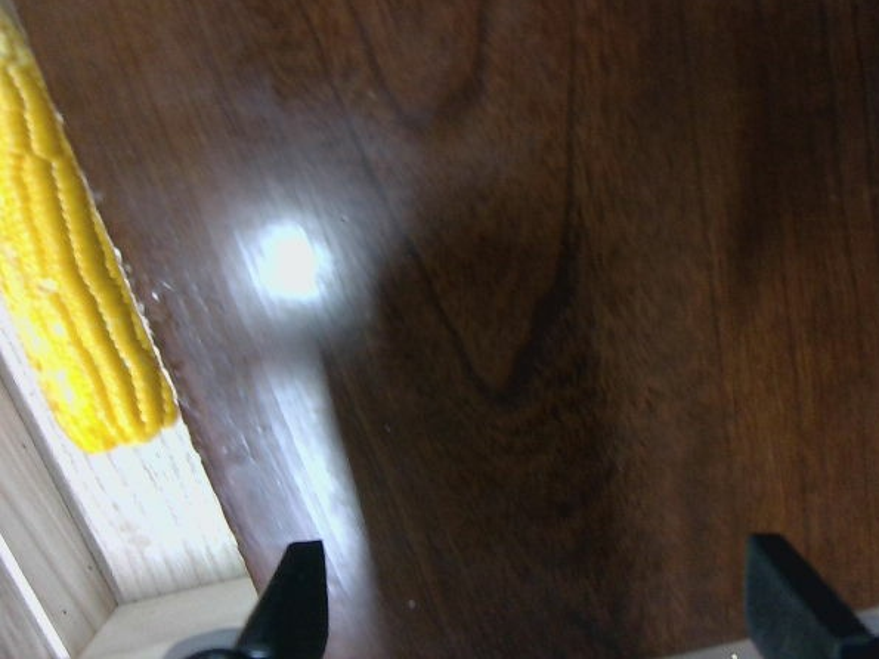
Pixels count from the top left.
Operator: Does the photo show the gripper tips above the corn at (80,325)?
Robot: No.
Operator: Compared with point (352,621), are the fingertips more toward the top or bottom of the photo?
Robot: The fingertips are closer to the top edge than point (352,621).
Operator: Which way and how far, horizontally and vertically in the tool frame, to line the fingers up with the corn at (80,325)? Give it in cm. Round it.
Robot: It's 17 cm to the left and 4 cm up.
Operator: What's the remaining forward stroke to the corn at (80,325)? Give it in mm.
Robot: 107 mm or so.
